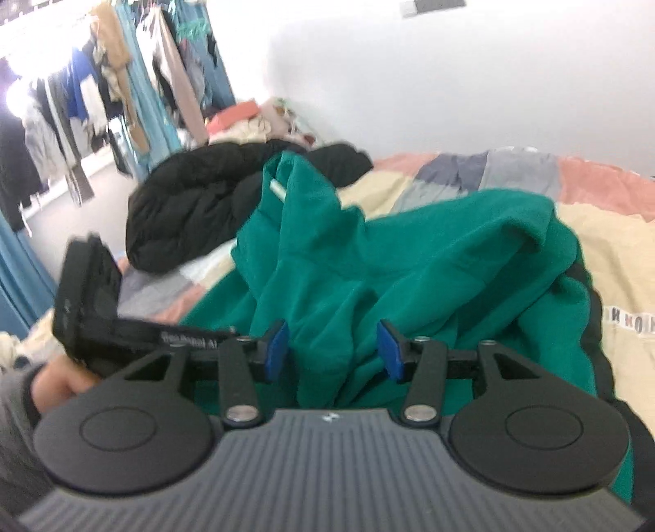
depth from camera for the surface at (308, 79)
175.3 centimeters
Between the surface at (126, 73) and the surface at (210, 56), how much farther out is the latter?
42.3 centimeters
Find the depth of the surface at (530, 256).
25.2 centimeters
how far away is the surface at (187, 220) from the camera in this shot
60.2 centimeters
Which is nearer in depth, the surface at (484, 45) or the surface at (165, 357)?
The surface at (165, 357)
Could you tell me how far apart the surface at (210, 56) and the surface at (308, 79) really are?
67.7 centimeters
